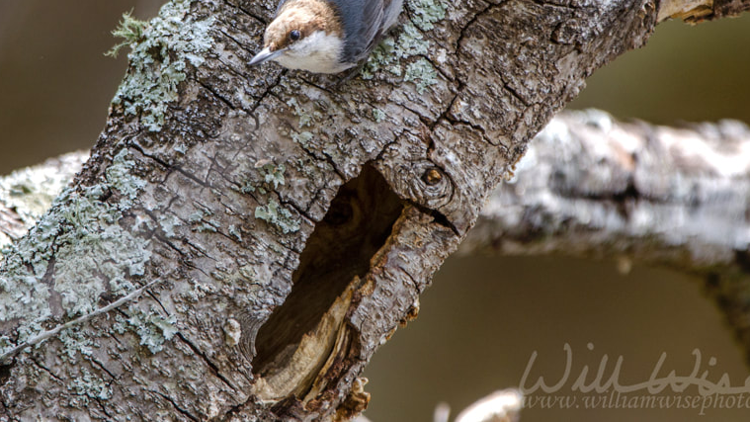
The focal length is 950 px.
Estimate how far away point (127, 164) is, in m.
0.353
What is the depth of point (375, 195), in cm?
39.4
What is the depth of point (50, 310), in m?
0.344
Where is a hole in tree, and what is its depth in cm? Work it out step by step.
Location: (330, 264)
Opposite edges: (257, 373), (385, 181)
Size in pixels = sqrt((385 - 257)**2 + (373 - 181)**2) = 231 px
Actual size ~ 9.7 cm
Depth = focal length * actual size / size in pixels = 950 * 9.7 / 231 = 39.9 cm
